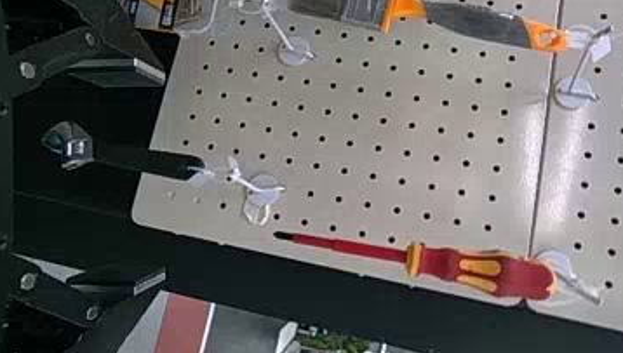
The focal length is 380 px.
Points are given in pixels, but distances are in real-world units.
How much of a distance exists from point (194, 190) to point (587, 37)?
0.381m

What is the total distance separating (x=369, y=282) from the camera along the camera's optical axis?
0.396 meters

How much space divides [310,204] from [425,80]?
0.172 meters

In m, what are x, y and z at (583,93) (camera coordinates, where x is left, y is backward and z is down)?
(-0.264, -0.351, -0.081)

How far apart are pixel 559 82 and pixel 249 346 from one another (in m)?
4.821

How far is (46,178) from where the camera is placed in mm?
463

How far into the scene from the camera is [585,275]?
0.331 metres

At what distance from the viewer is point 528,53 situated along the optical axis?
37.0 cm

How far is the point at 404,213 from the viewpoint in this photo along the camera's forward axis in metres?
0.365

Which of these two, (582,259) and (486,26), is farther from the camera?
(582,259)

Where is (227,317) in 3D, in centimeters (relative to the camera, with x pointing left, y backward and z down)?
(82.7, -376.1, 138.9)

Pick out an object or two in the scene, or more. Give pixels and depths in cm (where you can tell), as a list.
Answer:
- red-and-yellow screwdriver [484,273]: 25.1 cm
- hammer [143,159]: 32.1 cm
- pegboard [406,167]: 37.1 cm
- white hook [580,286]

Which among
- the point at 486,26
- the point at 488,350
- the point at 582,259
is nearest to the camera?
the point at 486,26

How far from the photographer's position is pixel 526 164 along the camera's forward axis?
1.162 feet

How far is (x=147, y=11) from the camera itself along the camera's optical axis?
1.098 ft

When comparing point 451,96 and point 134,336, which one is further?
point 134,336

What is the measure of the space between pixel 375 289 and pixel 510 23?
0.906ft

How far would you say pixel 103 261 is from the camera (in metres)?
0.450
